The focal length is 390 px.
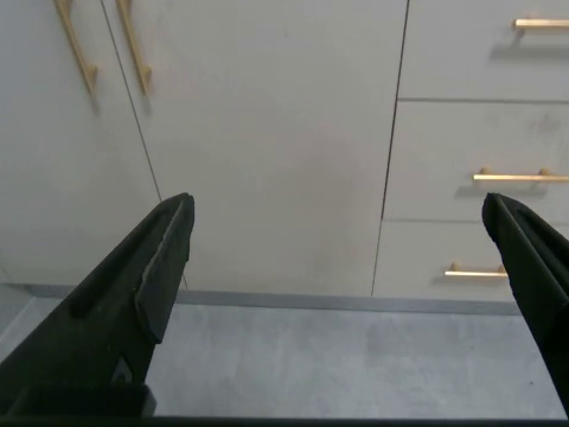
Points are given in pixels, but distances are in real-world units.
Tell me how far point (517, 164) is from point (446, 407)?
0.462 m

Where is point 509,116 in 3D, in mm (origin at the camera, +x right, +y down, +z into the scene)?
(306, -132, 509)

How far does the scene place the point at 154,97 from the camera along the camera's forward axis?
1.832 ft

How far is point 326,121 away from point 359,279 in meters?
0.323

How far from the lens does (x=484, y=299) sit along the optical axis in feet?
2.398

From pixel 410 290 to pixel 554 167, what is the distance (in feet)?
1.058

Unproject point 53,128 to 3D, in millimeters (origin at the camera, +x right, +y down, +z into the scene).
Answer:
(-345, -128, 610)

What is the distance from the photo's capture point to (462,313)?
81.3cm

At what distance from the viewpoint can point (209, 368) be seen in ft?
2.667

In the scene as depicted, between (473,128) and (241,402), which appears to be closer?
(473,128)

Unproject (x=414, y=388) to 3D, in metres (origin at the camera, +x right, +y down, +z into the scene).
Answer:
(0.251, 0.338, 0.734)

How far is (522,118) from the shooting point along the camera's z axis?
508 millimetres

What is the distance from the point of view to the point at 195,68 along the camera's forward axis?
0.523m

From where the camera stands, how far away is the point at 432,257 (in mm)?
675

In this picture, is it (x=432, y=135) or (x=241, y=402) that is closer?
(x=432, y=135)

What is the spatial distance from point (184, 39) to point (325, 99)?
19.4cm

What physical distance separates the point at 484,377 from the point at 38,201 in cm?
88.5

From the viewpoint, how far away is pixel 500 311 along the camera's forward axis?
2.594ft

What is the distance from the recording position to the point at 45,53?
0.538 m

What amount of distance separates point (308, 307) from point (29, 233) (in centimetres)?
57.5
